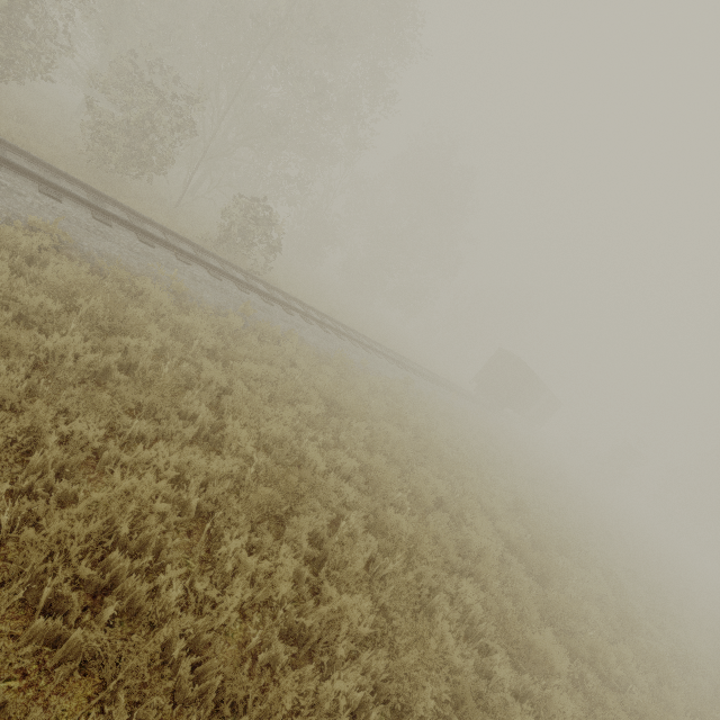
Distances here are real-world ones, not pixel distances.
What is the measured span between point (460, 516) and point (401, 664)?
5.04 meters

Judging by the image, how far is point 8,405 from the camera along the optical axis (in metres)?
3.44

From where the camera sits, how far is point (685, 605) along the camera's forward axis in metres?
17.2

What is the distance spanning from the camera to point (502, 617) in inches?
235

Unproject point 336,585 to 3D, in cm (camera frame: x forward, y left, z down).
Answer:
(452, 29, 283)

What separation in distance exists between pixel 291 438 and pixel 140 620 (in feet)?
12.3

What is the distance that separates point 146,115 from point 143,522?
14250mm

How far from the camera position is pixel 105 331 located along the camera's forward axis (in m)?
6.01

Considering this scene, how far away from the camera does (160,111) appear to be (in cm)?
1209

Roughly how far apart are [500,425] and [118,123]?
28.8m

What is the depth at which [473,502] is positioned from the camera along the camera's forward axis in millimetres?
9125

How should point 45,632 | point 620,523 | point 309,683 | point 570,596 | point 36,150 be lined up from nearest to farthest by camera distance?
1. point 45,632
2. point 309,683
3. point 570,596
4. point 36,150
5. point 620,523

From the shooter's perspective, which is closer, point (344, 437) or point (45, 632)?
point (45, 632)

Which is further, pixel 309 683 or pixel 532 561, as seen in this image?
pixel 532 561

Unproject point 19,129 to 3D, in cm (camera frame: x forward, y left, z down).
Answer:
(1225, 1158, -783)

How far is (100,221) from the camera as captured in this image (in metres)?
8.40

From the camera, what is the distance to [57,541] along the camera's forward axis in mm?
2951

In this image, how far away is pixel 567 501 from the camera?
776 inches

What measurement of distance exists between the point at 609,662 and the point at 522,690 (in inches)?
121

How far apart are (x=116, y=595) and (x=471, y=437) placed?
52.6ft

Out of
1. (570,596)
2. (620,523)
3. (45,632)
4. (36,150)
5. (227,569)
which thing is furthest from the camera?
(620,523)

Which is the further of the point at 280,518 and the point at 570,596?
the point at 570,596
